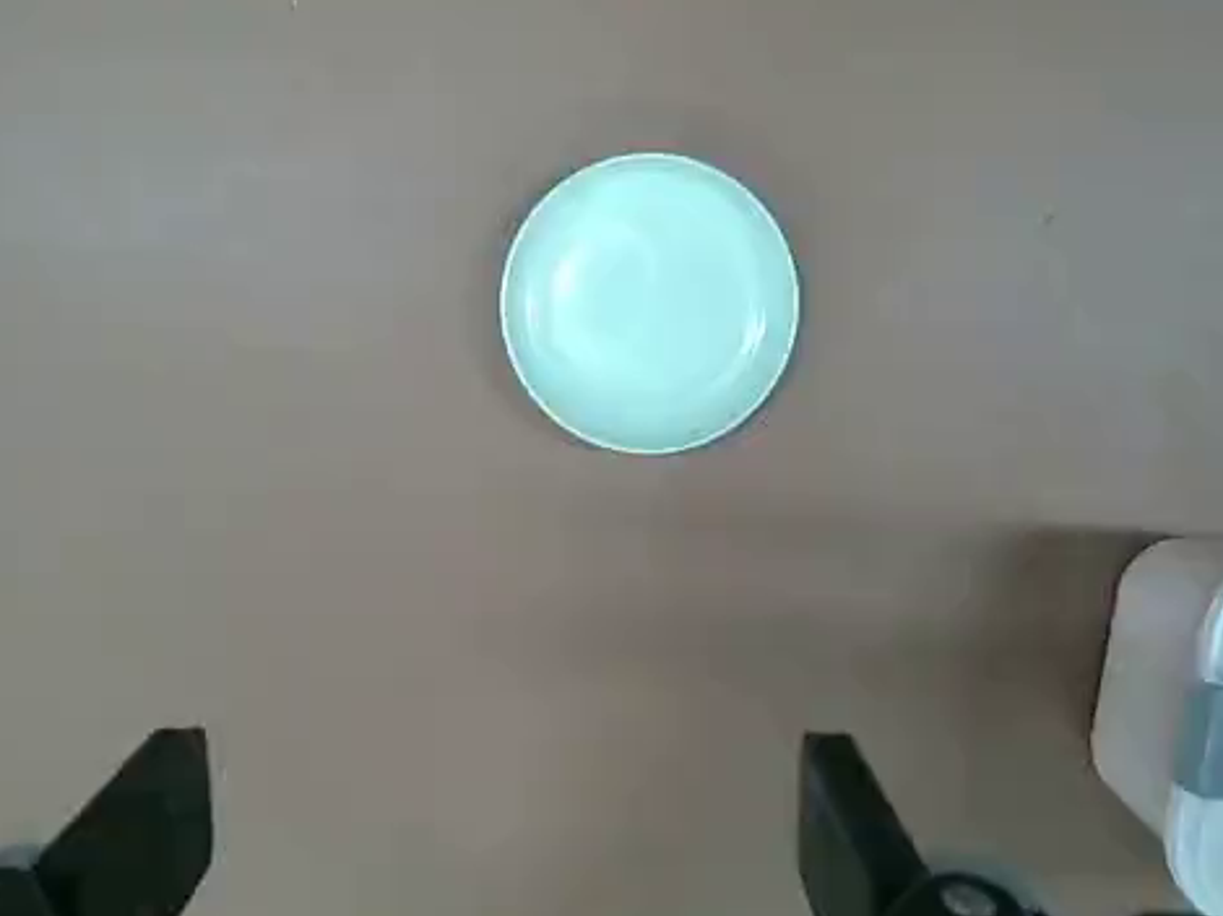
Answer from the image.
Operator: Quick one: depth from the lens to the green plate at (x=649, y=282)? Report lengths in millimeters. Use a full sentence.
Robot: The distance from the camera to the green plate at (x=649, y=282) is 684 mm.
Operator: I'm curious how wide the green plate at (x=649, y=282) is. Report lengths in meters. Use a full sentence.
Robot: Width-wise, the green plate at (x=649, y=282) comes in at 0.199 m.
